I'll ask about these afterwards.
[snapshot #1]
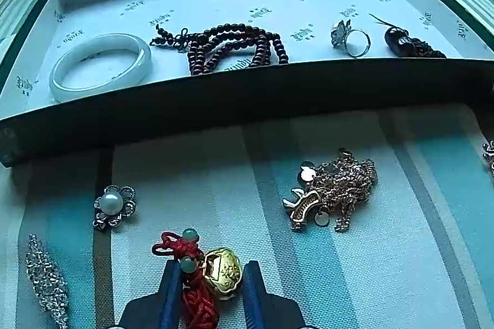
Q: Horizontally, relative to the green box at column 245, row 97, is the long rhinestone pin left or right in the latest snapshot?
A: left
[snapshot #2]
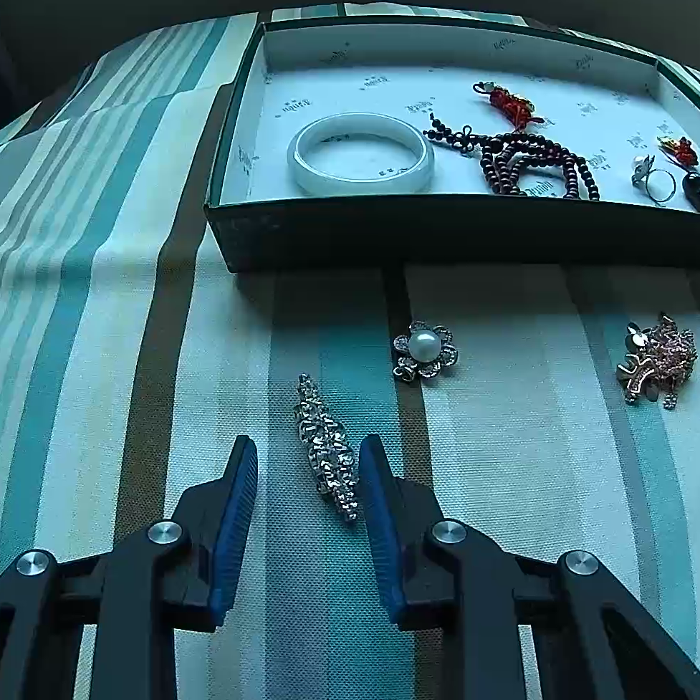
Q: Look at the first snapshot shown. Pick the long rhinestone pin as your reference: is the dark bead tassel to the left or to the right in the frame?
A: right
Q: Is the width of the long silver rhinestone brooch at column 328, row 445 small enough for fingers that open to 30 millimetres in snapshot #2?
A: yep
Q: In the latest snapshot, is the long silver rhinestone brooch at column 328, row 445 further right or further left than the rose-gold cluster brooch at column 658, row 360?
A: left
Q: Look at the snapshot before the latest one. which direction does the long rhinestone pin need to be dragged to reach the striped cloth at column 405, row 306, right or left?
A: right
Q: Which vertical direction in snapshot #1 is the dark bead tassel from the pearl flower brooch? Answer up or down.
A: up
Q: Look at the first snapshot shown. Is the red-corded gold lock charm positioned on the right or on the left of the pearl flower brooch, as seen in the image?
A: right
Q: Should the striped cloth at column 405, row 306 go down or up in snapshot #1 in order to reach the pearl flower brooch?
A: up
